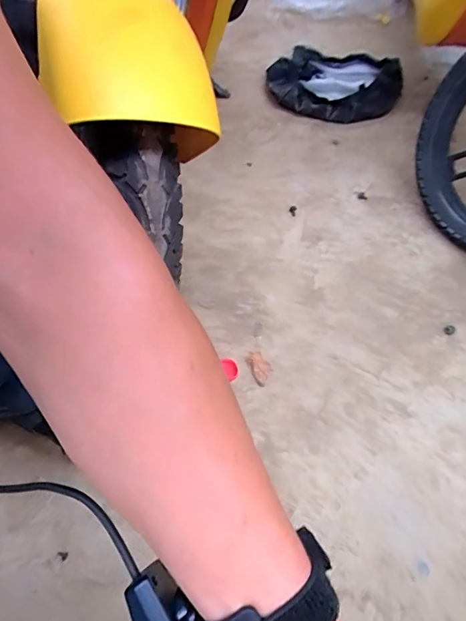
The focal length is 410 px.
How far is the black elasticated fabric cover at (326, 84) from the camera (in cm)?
104.8
